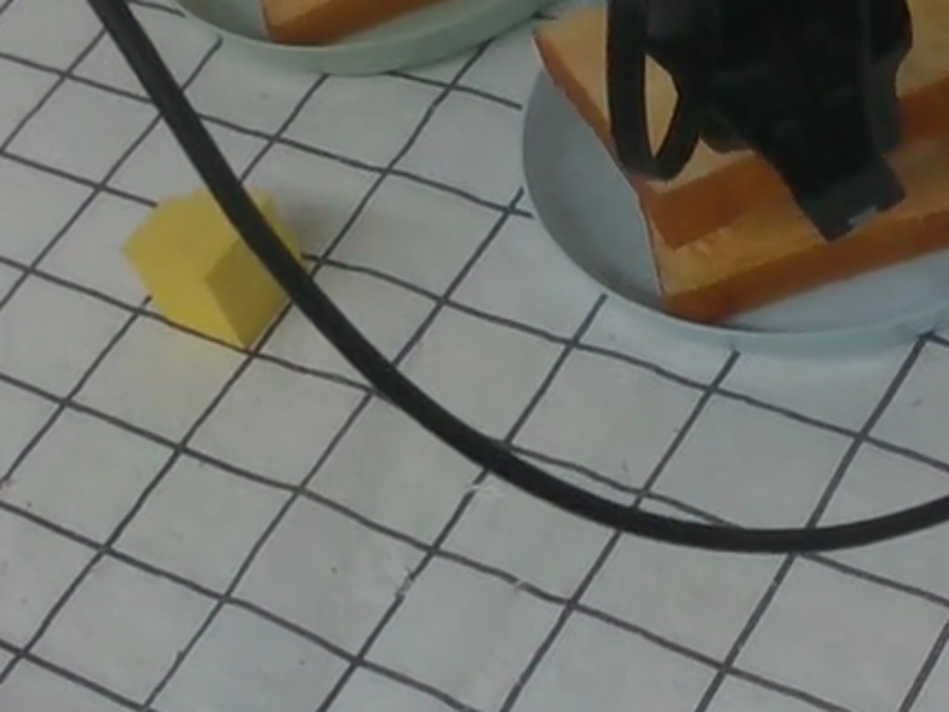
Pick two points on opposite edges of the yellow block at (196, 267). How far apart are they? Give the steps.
Actual size: about 5.1 cm
Edges: (153, 211), (254, 342)
Apparent size = sqrt((254 - 153)^2 + (342 - 211)^2) = 165 px
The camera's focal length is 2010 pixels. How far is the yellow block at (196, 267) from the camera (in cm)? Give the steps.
Distance = focal length * actual size / apparent size = 2010 * 5.1 / 165 = 62.1 cm
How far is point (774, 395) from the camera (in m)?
0.578
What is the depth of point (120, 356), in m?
0.656
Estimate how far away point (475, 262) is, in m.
0.638
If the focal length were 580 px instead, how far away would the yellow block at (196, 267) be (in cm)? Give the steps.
Distance = focal length * actual size / apparent size = 580 * 5.1 / 165 = 17.9 cm
